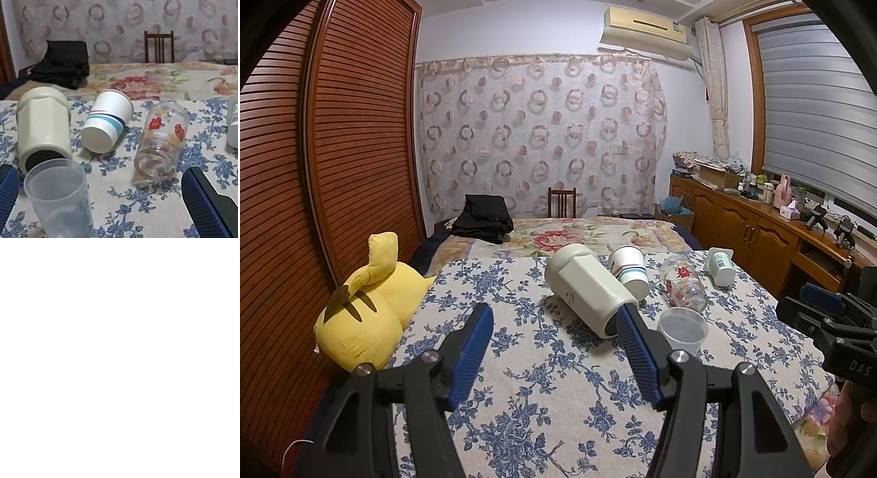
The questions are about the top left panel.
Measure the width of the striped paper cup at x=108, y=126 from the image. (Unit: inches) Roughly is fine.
I'd estimate 2 inches.
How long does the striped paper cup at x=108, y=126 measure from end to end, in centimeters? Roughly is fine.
close to 11 centimeters
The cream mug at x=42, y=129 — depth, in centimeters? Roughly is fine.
32 centimeters from the camera.
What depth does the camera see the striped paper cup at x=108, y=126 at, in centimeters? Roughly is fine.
36 centimeters from the camera.
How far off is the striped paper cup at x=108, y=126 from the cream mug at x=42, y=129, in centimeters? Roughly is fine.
Estimated: 9 centimeters.
